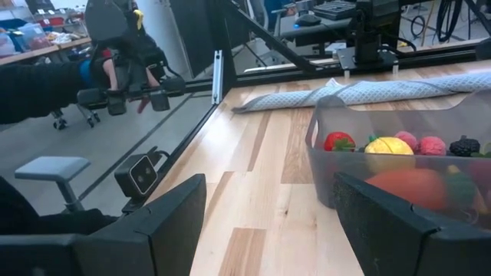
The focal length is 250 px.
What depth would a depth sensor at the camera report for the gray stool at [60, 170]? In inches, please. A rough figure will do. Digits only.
26
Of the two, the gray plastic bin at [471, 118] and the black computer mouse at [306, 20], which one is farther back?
black computer mouse
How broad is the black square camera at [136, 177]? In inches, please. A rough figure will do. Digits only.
2
